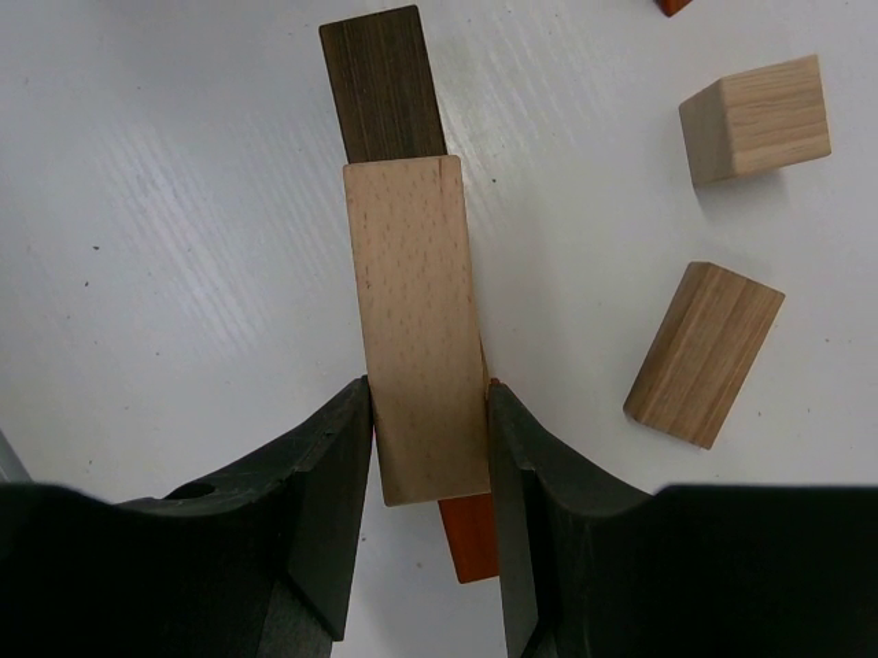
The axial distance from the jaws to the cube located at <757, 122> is 7 cm.
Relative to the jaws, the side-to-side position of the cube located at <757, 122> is 10 cm right.
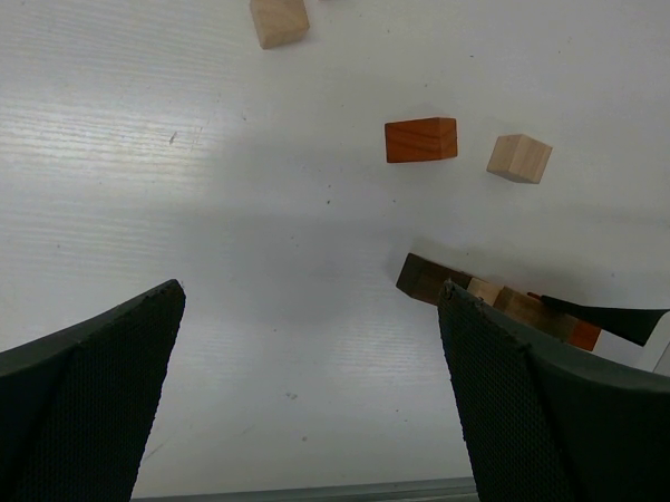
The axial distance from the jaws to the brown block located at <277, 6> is 20 cm.
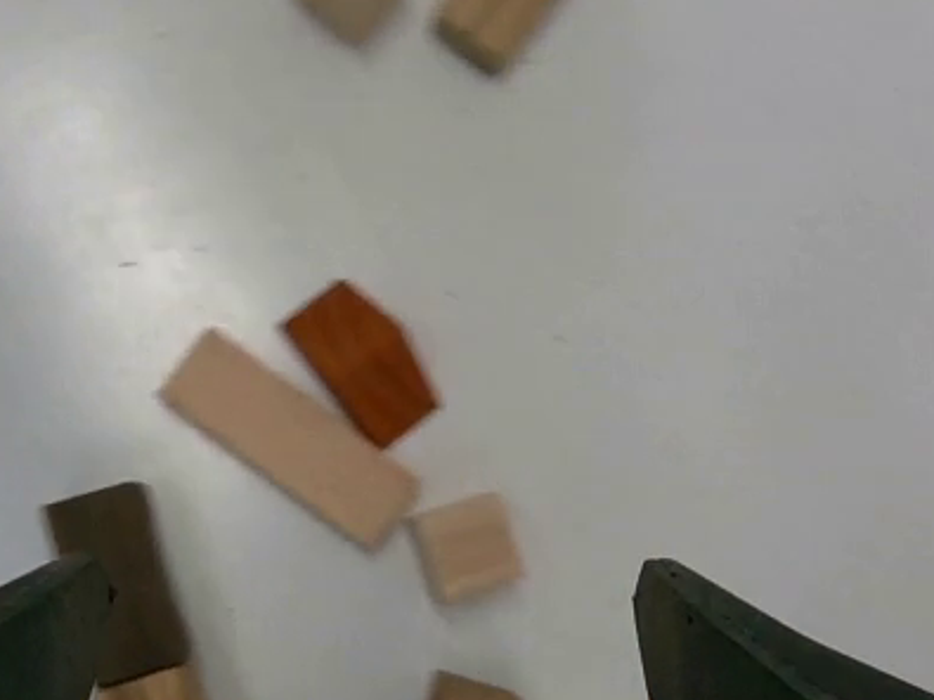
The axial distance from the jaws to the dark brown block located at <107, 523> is 9 cm.
